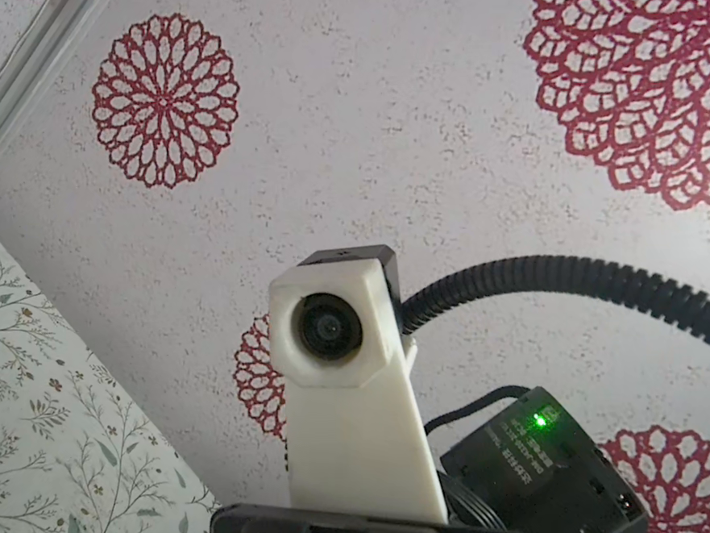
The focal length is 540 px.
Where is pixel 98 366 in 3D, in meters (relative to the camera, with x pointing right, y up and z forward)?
(-0.324, -0.118, 0.626)

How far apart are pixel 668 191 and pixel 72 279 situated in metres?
0.720

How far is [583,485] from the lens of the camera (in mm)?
222

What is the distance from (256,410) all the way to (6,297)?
0.335 m

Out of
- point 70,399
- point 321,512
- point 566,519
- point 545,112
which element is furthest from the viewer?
point 545,112

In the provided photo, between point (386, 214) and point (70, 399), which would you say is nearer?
point (70, 399)

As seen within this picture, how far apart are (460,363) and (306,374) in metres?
0.525

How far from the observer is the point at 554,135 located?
641mm

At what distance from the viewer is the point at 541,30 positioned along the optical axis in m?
0.632

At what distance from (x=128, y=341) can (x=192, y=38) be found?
384 millimetres

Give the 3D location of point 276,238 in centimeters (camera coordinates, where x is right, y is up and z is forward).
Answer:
(-10.5, 3.2, 67.3)

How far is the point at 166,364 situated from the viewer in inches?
27.38

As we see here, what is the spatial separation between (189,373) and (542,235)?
45.5cm

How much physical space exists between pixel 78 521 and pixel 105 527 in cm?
3.0

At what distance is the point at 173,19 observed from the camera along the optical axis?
0.656 m

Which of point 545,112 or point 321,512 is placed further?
point 545,112

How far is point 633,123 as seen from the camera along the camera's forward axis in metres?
0.637

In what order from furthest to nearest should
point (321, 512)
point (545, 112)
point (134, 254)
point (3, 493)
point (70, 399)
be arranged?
point (134, 254) > point (545, 112) > point (70, 399) > point (3, 493) > point (321, 512)

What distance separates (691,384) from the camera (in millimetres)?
652

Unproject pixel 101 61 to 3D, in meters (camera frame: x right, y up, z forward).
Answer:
(-0.338, 0.255, 0.668)

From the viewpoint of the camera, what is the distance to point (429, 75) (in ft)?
2.106

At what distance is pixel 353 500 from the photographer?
0.555 feet

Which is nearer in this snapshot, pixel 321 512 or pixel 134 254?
pixel 321 512
